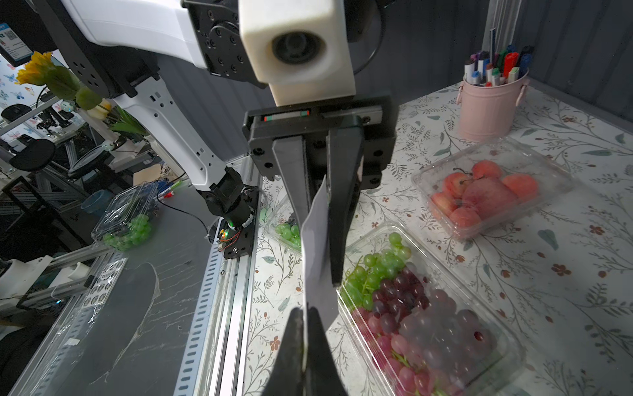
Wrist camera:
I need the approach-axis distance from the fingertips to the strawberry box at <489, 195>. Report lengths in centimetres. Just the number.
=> 22.7
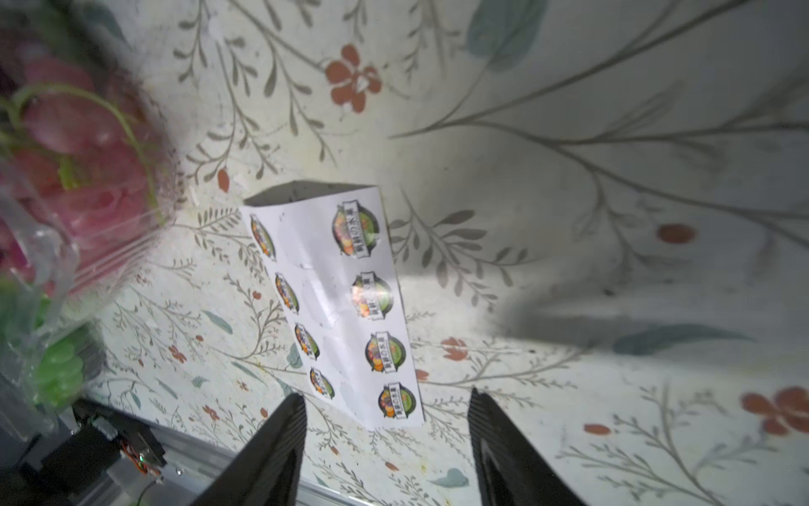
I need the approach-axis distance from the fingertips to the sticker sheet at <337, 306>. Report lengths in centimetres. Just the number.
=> 4.8
